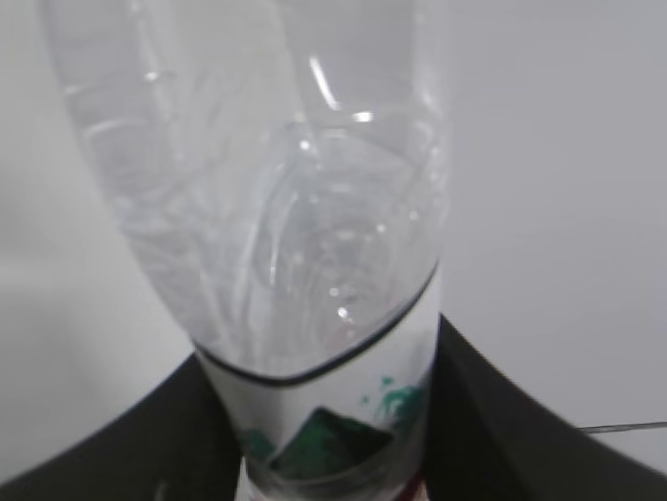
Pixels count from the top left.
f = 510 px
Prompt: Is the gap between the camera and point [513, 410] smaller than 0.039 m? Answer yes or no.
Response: No.

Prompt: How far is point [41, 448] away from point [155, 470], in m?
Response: ~0.156 m

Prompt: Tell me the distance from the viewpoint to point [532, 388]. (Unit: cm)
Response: That's 34.2 cm.

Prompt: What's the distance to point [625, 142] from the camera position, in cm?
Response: About 32.2 cm.

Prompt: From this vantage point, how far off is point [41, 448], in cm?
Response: About 18.5 cm from the camera.

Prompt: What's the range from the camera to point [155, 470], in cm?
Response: Roughly 6.2 cm.

